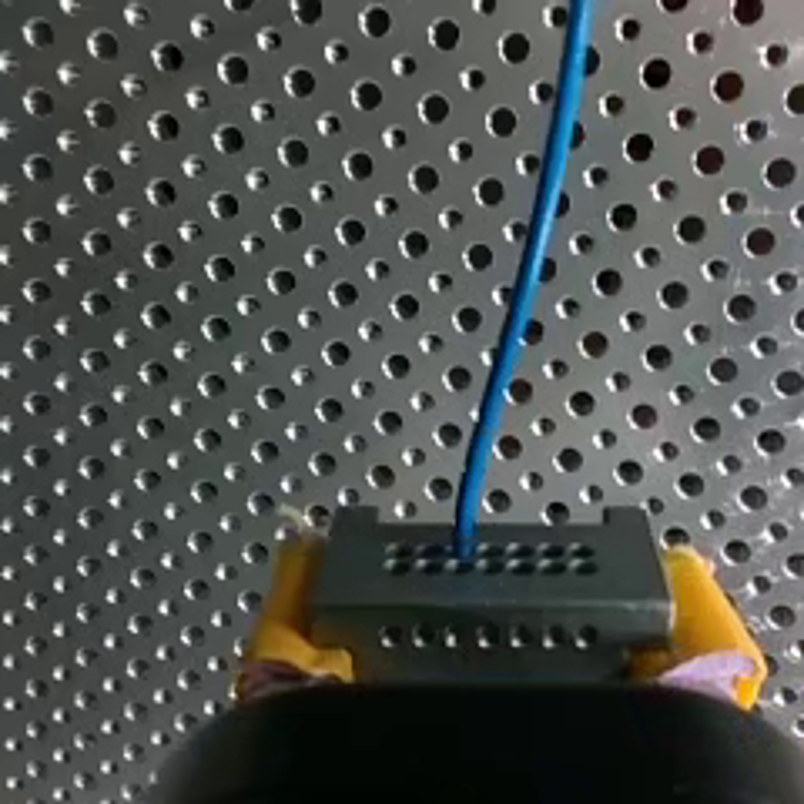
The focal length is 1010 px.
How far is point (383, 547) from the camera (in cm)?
12.7
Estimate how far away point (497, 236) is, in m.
0.30
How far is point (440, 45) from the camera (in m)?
0.29
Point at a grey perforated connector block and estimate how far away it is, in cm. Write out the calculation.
Position in the image: (534, 611)
Endpoints: (313, 596), (668, 596)
Size in the image = 668 - 313 = 355 px
Physical size ≈ 4.2 cm
Depth = focal length × physical size / size in the image = 1010 × 4.2 / 355 = 11.9 cm
